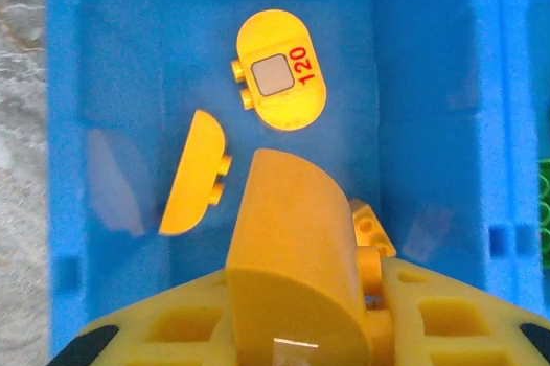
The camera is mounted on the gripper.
Suppose the picture is reflected across a vertical line. Would the half-round orange-yellow brick at (195, 175) then sit to the left or right of the curved orange-yellow brick at (288, 254)?
right

Would a robot that believes the curved orange-yellow brick at (288, 254) is further right than the small orange-yellow brick at (373, 231) in this view be mistaken?
yes

From the camera's view, which side of the half-round orange-yellow brick at (195, 175) should I push, left or right, to slide it toward the small orange-yellow brick at (373, 231)?
left

If a fog effect that thickens with distance were added to this image, which of the curved orange-yellow brick at (288, 254) or the small orange-yellow brick at (373, 231) would look more washed out?
the small orange-yellow brick

Subtracting the camera distance of the curved orange-yellow brick at (288, 254) from that of the small orange-yellow brick at (373, 231), is the result negative or positive?
positive

